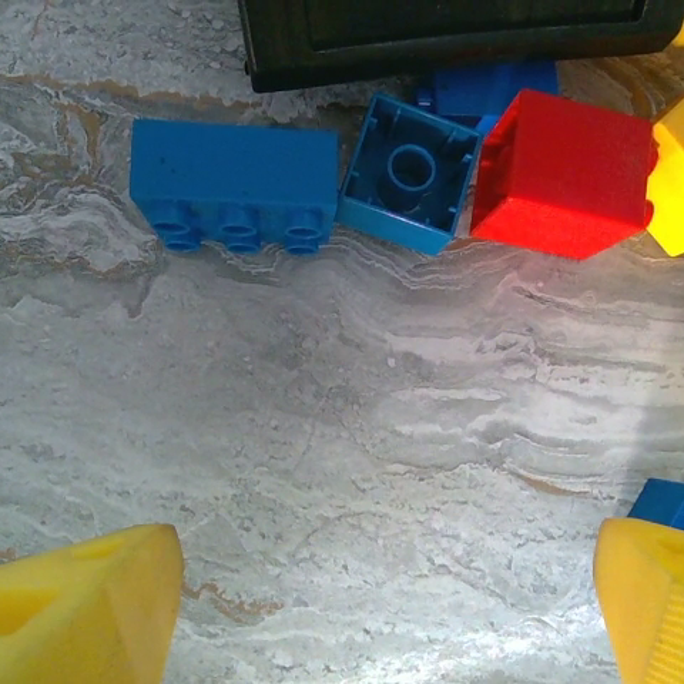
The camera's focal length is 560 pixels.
Query: If a text caption were centered exactly between the red cube at <563, 171> and the long blue brick at <235, 183>, on which side of the caption would the red cube at <563, 171> be: right or left?
A) left B) right
Result: B) right
Query: Suppose the square blue brick at <409, 171> is to be moved into the long blue brick at <235, 183>'s column of the photo. Is the needed shift toward the left?
A) yes B) no
Result: A) yes
Query: If a box is put right beside the square blue brick at <409, 171> on its right-hand side in the picture, is it horizontally closer to the red cube at <563, 171> than the square blue brick at <409, 171> is?
A) yes B) no
Result: A) yes
